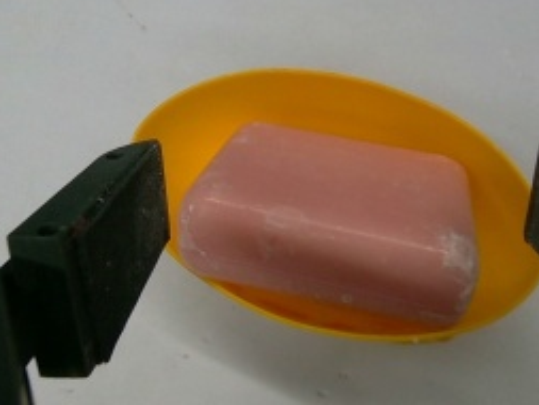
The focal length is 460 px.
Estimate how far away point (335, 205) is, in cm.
11.8
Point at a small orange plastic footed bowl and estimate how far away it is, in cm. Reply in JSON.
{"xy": [322, 101], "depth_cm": 15.7}
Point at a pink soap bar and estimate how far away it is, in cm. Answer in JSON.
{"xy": [327, 218], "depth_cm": 11.5}
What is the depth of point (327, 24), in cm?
23.1
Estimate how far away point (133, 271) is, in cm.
8.1
